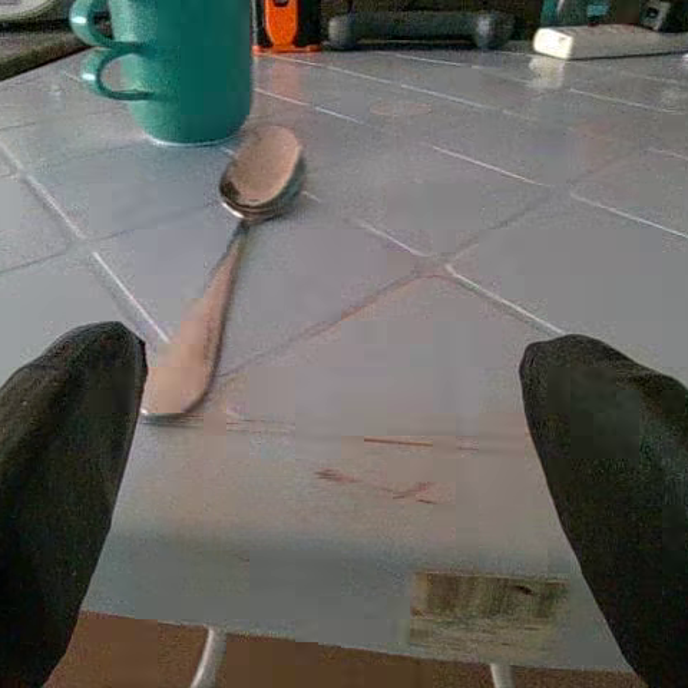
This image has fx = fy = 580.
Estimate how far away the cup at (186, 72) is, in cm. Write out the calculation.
Physical size ≈ 9.4 cm
Opposite edges: (82, 72), (250, 72)
Apparent size = 250 - 82 = 168 px
Depth = focal length * physical size / apparent size = 580 * 9.4 / 168 = 32.5 cm
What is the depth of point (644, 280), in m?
0.216
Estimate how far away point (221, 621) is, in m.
0.135
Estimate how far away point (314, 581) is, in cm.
12.6
